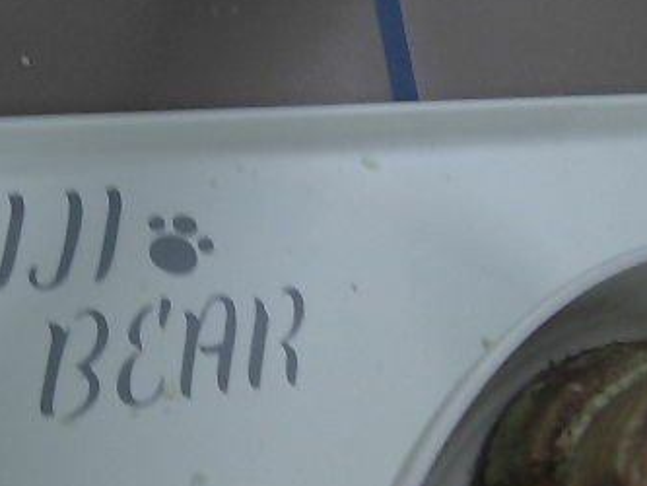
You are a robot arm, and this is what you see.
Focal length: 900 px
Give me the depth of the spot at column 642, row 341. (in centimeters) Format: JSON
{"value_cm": 19.0}
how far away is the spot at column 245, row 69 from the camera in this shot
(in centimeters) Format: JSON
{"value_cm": 31.2}
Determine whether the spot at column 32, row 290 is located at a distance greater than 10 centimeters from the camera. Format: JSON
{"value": true}
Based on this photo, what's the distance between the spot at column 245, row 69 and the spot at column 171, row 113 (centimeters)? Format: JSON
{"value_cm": 3.2}
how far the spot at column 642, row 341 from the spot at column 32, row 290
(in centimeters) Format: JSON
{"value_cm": 16.7}
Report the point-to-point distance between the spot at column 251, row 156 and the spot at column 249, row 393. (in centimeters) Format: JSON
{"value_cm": 7.9}
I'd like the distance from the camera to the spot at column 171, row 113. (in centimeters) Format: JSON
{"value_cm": 29.7}
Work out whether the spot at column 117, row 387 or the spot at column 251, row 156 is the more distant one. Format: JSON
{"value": "spot at column 251, row 156"}
